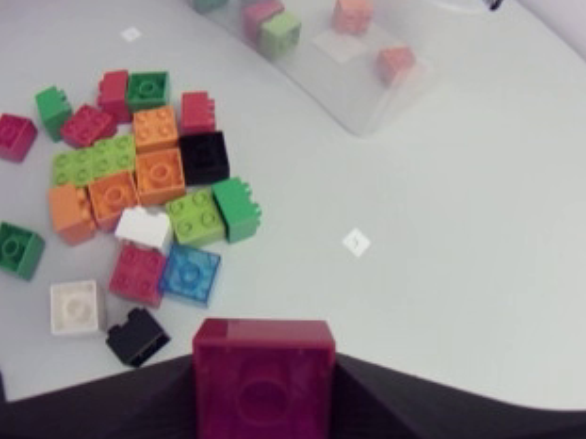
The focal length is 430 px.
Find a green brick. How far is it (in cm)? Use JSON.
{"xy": [196, 221], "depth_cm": 27.3}
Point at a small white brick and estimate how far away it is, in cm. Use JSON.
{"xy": [80, 308], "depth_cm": 24.7}
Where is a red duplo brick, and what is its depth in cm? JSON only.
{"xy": [91, 123], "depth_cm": 29.5}
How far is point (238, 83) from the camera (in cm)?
34.0
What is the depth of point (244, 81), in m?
0.341
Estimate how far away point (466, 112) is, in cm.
35.3
